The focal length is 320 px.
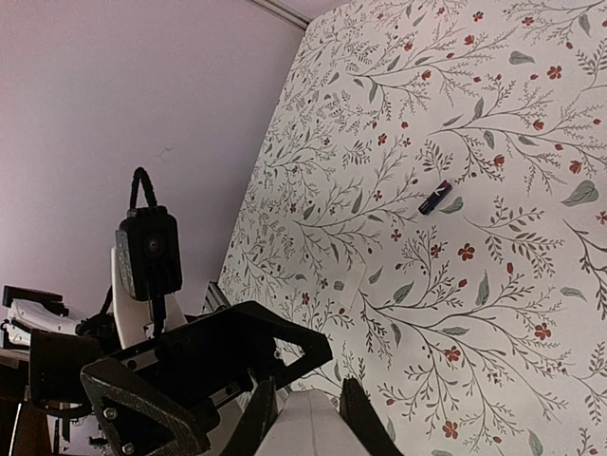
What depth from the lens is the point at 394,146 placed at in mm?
389

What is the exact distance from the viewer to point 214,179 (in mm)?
751

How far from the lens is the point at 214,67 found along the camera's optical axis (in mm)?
685

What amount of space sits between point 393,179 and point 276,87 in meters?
0.522

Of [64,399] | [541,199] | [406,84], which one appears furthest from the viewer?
[406,84]

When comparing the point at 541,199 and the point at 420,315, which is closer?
the point at 541,199

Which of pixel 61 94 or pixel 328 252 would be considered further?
pixel 61 94

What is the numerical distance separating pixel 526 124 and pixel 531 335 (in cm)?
18.9

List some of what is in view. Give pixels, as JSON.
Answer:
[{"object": "remote", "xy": [308, 432]}]

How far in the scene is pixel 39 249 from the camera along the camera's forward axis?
0.567 metres

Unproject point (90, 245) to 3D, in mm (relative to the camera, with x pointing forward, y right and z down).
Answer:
(633, -493, 43)

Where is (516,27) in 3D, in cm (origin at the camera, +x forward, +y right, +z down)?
(25.8, 23.4, -22.0)

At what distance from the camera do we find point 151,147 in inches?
25.95

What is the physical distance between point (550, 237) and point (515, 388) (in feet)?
0.417

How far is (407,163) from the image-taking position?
0.365m

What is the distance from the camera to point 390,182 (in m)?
0.382

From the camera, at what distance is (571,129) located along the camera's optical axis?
0.206 meters

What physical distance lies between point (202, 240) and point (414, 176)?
0.571 m
